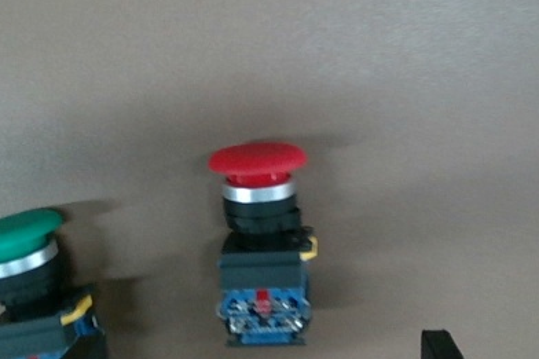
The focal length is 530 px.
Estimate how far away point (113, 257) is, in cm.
23.8
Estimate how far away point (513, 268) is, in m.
0.232
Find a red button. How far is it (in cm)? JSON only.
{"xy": [249, 165], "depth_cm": 20.3}
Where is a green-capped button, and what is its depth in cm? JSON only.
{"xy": [14, 235], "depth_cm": 20.8}
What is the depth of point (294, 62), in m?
0.223
